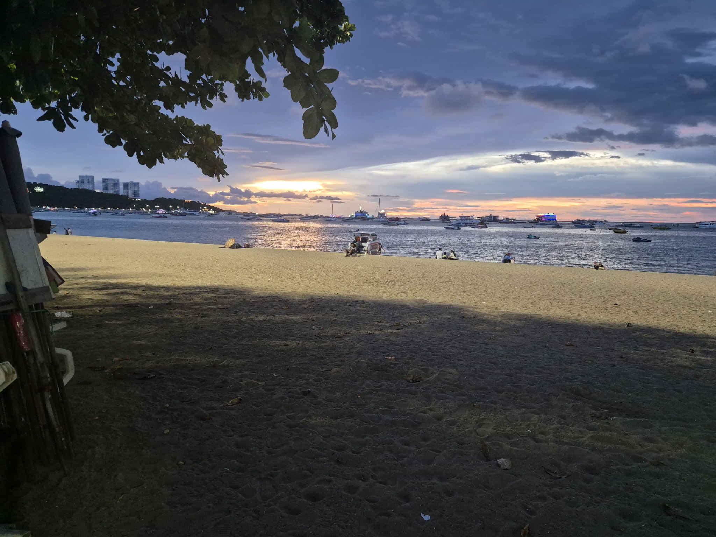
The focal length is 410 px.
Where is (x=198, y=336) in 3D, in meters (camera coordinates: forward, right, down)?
(6.77, -2.64, 1.12)

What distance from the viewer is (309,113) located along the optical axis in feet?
9.39

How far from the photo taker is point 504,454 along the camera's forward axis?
3.47m

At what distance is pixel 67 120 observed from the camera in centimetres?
505

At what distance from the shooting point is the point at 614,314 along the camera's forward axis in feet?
32.5

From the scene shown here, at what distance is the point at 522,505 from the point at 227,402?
291cm

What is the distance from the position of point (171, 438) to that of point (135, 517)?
0.97 metres

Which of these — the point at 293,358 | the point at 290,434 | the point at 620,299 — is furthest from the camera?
the point at 620,299

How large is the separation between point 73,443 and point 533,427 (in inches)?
158

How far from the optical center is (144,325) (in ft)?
23.9

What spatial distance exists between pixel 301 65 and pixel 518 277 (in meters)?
15.8

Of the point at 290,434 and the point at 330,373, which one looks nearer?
the point at 290,434

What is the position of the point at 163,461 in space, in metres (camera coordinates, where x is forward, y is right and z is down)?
(3.17, -1.50, 1.49)

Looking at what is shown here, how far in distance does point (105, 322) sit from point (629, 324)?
1044 centimetres

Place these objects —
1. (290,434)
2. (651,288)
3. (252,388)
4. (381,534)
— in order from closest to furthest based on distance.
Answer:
1. (381,534)
2. (290,434)
3. (252,388)
4. (651,288)

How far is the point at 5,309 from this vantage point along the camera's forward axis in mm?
2629

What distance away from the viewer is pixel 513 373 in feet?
18.0

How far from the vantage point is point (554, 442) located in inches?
145

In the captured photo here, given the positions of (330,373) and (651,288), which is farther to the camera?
(651,288)

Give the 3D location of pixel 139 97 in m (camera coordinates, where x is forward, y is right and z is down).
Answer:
(6.40, -3.40, -2.67)

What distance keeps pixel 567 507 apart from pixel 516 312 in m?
7.37

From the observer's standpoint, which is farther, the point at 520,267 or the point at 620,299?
the point at 520,267

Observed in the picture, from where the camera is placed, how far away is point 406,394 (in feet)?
15.3
